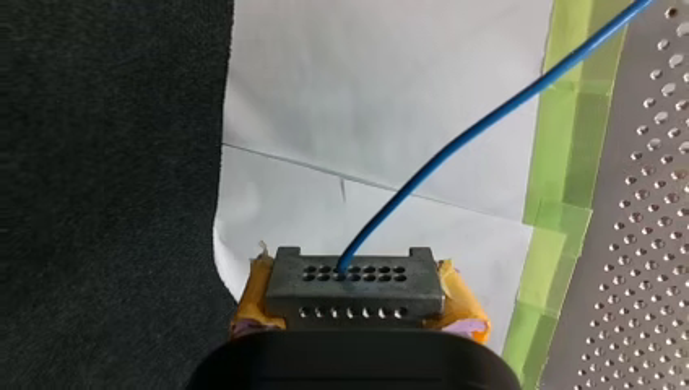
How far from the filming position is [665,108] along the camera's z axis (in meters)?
0.350

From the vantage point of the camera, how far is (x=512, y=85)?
38.7cm

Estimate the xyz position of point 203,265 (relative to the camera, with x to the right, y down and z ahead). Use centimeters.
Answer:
(-18.1, 7.2, 62.3)

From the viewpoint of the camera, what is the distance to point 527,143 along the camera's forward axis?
402 millimetres

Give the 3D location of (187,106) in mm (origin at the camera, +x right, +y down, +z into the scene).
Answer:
(-159, -102, 490)

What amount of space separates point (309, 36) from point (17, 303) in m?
0.335

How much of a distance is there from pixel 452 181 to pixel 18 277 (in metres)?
0.372

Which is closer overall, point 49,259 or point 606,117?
point 606,117

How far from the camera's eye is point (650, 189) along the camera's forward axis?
377mm

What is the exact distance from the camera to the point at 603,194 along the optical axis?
0.394 m

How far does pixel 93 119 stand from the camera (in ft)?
1.324

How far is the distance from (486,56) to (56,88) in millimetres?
326

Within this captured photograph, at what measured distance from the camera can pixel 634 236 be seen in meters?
0.399

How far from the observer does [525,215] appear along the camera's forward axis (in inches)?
16.89

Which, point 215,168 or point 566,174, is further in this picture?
point 215,168

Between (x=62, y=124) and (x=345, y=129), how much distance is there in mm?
238

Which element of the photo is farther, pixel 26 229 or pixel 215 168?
pixel 215 168
